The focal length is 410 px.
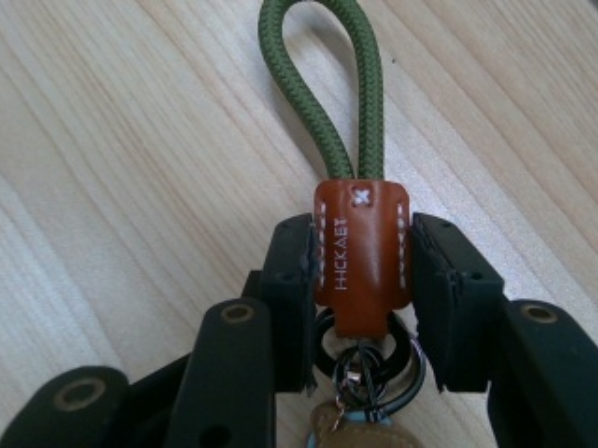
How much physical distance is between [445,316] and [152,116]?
10.6 cm

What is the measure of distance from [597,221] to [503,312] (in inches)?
3.05

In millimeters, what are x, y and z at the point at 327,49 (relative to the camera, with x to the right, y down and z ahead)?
(10, -56, 130)

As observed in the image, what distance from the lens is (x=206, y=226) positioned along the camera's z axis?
0.125 metres

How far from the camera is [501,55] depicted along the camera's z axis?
0.416ft

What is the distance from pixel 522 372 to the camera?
2.31 inches

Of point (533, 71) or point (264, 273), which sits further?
point (533, 71)

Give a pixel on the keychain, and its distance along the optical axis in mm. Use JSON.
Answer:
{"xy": [361, 245], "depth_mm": 90}

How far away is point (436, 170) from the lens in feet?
0.405

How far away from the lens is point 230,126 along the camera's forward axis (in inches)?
5.08

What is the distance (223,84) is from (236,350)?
9.5 centimetres

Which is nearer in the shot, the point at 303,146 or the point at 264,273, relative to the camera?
the point at 264,273

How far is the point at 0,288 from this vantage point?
127mm

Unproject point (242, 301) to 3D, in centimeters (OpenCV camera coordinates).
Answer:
(-1.0, 1.4, 7.4)

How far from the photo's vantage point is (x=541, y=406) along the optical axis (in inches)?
2.08

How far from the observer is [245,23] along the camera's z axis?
13.3 centimetres

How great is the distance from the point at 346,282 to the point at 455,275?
0.084 feet
